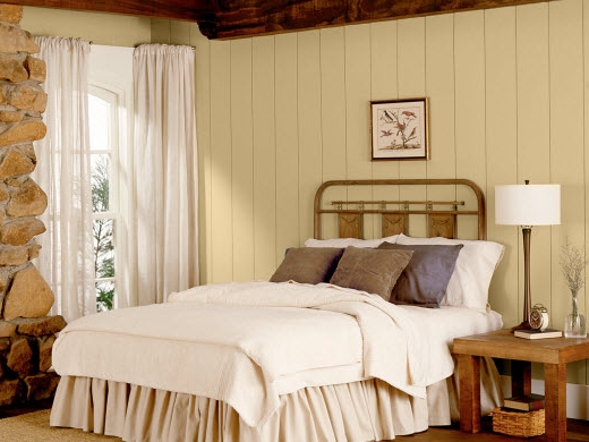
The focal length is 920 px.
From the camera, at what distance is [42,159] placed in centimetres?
611

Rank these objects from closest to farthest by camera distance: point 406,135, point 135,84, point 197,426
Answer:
point 197,426 → point 406,135 → point 135,84

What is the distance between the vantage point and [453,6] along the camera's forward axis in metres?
5.35

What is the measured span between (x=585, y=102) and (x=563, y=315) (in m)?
1.20

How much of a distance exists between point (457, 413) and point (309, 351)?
49.0 inches

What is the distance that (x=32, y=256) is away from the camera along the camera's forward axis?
572 centimetres

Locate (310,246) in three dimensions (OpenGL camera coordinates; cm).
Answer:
(11, -17, -603)

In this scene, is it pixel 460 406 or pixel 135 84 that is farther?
pixel 135 84

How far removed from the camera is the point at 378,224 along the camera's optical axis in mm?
5972

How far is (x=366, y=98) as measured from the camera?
601cm

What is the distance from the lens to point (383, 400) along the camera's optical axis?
456 cm

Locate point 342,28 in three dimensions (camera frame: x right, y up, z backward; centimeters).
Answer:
(32, 128, -612)

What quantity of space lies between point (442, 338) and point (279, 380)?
118 centimetres

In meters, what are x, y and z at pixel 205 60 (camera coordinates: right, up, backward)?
(-0.66, 1.20, -6.85)

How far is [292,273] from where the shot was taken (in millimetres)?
5485

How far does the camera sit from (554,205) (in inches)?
190

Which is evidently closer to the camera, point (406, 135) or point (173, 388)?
point (173, 388)

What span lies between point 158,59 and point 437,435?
140 inches

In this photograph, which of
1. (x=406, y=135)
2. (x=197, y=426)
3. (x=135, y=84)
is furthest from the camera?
(x=135, y=84)

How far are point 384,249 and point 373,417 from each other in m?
1.12

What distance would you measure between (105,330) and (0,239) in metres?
1.31

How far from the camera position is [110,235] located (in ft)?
22.6

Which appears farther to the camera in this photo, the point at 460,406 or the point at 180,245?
the point at 180,245
